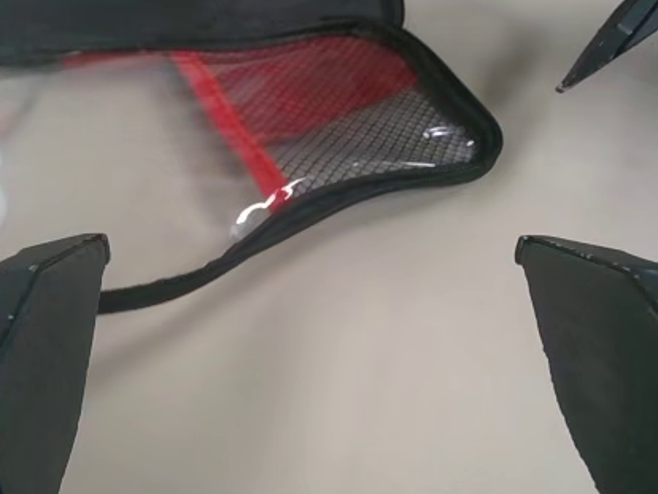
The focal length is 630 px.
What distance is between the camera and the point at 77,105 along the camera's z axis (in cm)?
28.5

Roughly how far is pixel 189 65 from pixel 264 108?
0.163ft

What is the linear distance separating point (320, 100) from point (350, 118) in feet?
0.058

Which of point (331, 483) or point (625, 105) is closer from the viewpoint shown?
point (331, 483)

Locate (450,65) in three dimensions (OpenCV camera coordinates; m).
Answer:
(0.062, -0.093, 0.324)

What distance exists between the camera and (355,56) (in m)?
0.315

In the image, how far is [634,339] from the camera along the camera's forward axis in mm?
78

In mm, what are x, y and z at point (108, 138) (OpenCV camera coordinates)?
(-99, -48, 272)

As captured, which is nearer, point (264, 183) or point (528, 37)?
point (264, 183)

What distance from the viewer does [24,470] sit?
67mm

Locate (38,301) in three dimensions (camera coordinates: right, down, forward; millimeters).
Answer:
(-34, 6, 71)

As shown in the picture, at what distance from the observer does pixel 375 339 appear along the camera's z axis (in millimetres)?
218

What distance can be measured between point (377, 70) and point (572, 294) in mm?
237

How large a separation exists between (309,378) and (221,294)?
0.145 ft

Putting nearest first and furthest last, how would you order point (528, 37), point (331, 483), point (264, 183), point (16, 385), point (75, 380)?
point (16, 385) < point (75, 380) < point (331, 483) < point (264, 183) < point (528, 37)

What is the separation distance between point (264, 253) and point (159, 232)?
42 mm

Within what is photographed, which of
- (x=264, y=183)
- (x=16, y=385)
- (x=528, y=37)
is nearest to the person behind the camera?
(x=16, y=385)

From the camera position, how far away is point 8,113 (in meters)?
0.277

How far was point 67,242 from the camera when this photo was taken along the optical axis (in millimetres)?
94

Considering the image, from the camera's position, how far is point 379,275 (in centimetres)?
23.6

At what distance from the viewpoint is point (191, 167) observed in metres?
0.264

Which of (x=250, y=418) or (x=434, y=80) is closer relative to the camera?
(x=250, y=418)

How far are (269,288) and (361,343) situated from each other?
38mm
